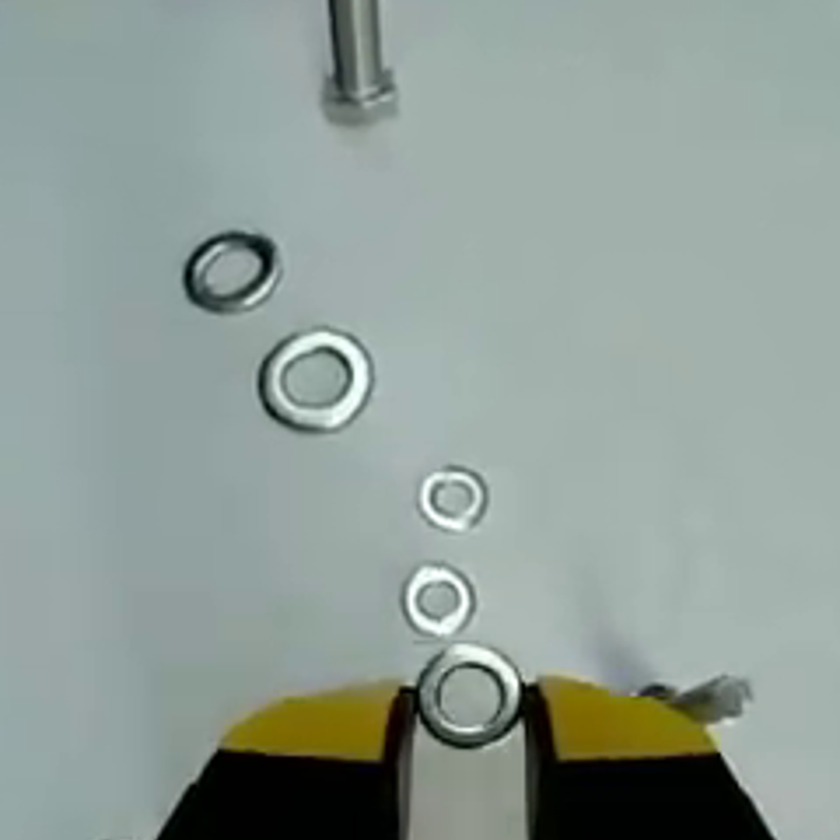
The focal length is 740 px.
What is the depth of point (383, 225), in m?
0.27
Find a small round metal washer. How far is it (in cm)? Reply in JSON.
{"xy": [309, 414], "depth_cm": 22.9}
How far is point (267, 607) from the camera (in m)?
0.20
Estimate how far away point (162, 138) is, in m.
0.30
